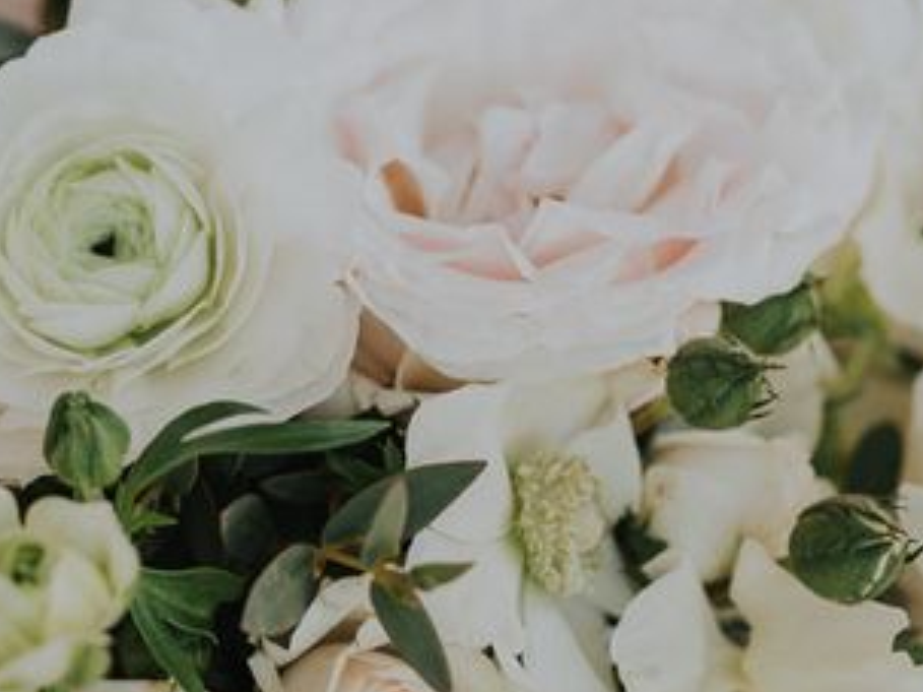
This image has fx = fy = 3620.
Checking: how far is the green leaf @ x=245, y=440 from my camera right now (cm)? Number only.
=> 49.4
